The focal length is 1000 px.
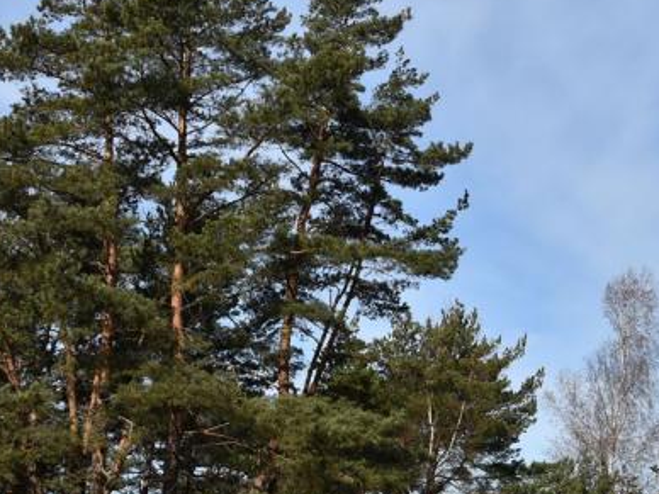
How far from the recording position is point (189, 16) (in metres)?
21.0

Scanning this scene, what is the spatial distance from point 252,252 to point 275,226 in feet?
4.41

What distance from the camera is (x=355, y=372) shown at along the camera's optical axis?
21.3m

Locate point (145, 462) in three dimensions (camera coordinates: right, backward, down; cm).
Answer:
(-369, -2119, 442)

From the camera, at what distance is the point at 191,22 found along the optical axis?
21245mm

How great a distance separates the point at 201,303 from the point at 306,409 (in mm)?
3513

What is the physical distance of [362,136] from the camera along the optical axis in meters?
22.5

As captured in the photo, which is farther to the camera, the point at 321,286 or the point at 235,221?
the point at 321,286

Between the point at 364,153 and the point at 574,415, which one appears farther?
the point at 574,415

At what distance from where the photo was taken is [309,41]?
73.5ft

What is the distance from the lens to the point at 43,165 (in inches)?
852

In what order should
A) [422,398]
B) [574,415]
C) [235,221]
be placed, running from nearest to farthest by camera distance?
[235,221] < [422,398] < [574,415]

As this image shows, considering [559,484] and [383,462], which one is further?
[559,484]

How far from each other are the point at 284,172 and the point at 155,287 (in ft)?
12.1

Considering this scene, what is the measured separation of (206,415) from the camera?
19845 mm

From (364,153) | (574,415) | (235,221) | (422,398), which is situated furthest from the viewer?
(574,415)

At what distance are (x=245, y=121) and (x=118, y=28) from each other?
124 inches

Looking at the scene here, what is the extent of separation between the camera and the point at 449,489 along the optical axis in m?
28.3

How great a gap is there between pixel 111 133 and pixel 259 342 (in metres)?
5.48

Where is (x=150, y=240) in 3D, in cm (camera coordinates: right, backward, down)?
(-358, -2123, -13)

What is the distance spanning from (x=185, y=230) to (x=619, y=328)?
95.3 feet

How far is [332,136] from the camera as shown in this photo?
21.9 m

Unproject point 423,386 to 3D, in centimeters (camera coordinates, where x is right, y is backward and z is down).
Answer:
(263, -2744, 384)
